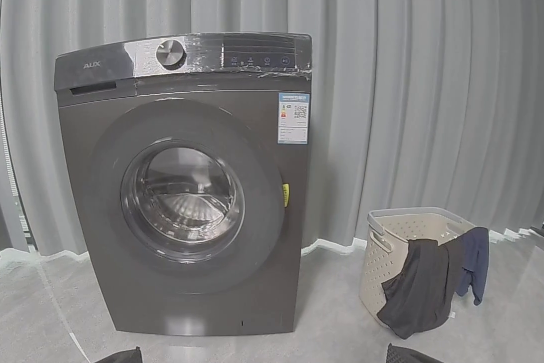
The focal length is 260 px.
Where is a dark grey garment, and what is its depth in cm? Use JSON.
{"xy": [417, 306], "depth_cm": 65.0}
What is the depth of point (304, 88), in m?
0.511
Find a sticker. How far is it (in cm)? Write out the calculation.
Position in the image: (294, 105)
Opposite edges: (293, 143), (294, 92)
Size in the image = √((294 - 293)² + (143 - 92)²) = 51 px
Actual size ≈ 10.9 cm
Depth = focal length · actual size / size in the image = 260 · 10.9 / 51 = 55.6 cm
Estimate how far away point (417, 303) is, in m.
0.647
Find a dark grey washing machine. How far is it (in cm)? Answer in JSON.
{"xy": [187, 132], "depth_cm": 50.8}
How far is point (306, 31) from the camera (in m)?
0.907
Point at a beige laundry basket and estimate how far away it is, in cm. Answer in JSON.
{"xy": [414, 222], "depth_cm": 91.8}
